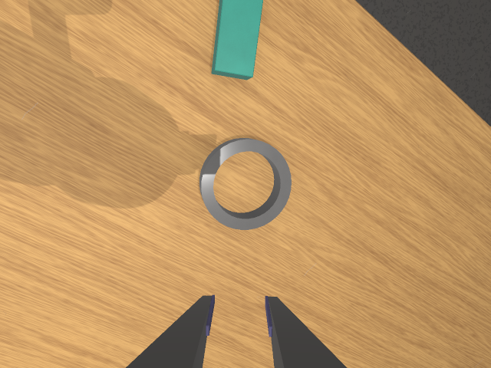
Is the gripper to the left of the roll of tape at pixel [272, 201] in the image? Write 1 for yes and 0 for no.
1

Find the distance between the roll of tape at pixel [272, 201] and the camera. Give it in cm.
37.5 centimetres

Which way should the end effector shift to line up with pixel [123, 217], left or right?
left

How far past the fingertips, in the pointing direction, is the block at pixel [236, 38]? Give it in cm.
20.0 centimetres

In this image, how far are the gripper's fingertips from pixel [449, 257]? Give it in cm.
44.7 centimetres

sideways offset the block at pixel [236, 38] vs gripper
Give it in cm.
left: 0.5 centimetres

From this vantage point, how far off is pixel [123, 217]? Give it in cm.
35.8 centimetres

